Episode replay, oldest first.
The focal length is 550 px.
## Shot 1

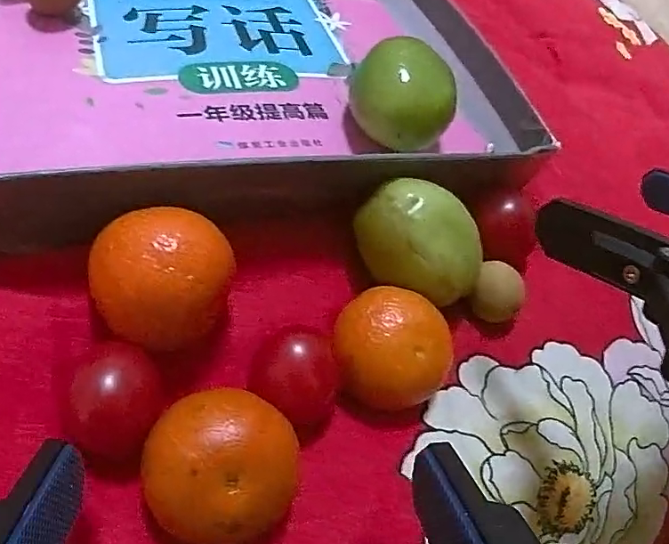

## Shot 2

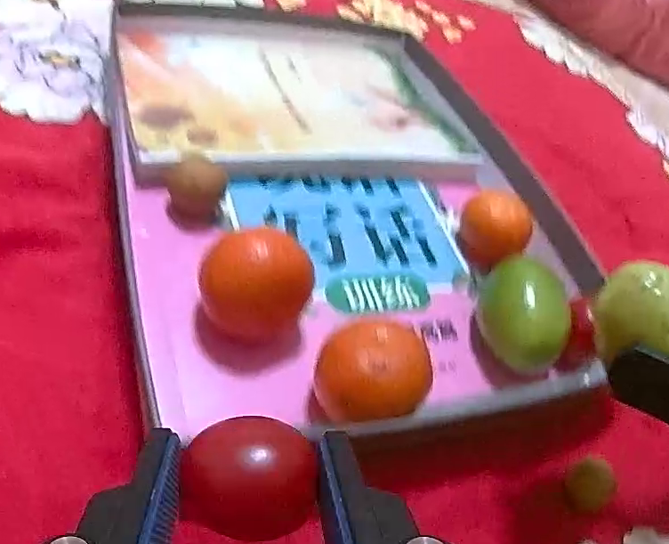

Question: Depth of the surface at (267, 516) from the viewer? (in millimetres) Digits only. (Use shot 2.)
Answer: 101

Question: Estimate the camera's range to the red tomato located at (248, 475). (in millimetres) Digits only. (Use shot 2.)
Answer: 102

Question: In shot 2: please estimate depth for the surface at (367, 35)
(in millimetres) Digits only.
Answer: 392

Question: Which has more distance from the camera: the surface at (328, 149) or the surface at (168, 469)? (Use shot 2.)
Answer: surface at (328, 149)

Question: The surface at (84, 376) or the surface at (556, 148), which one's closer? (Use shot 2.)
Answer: surface at (84, 376)

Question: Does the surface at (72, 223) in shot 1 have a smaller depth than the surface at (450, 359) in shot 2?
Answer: yes

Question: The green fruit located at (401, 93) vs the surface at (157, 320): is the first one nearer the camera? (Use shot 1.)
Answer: no

